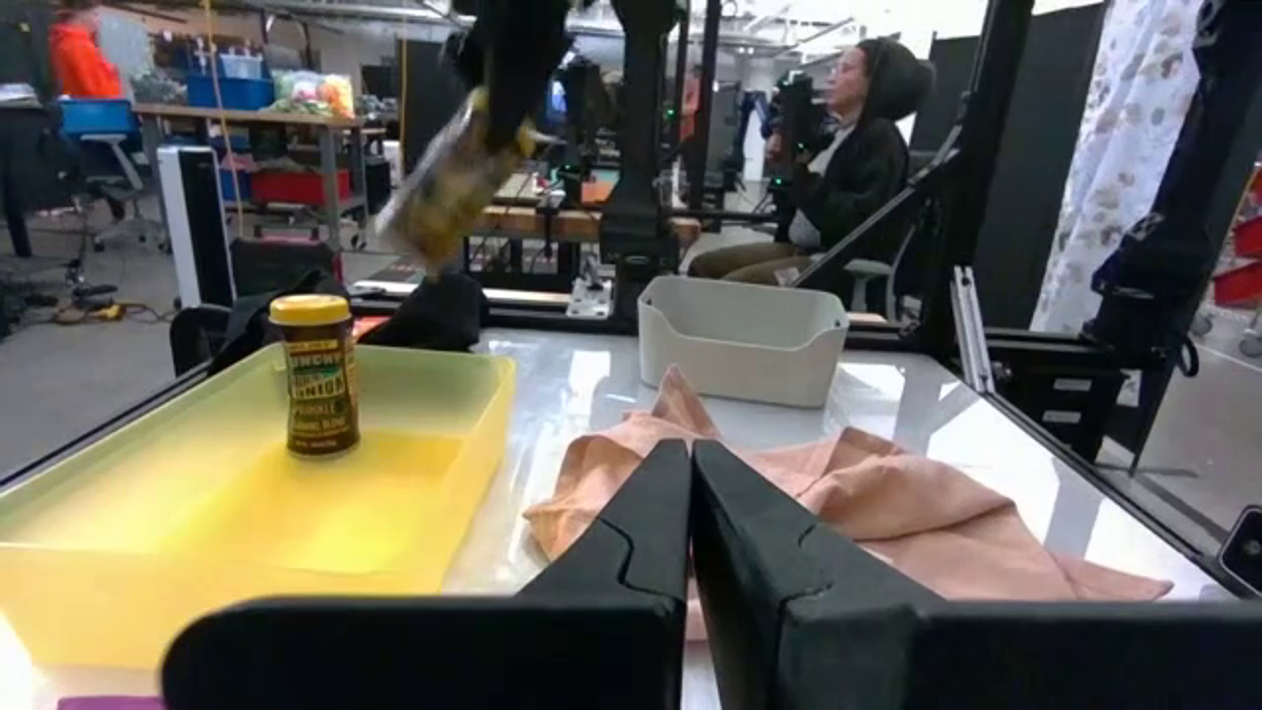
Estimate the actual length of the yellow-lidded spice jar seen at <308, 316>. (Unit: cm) 11.6 centimeters.
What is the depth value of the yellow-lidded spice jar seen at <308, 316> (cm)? 42.1 centimeters.
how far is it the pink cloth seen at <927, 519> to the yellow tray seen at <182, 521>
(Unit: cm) 45.9 centimeters.
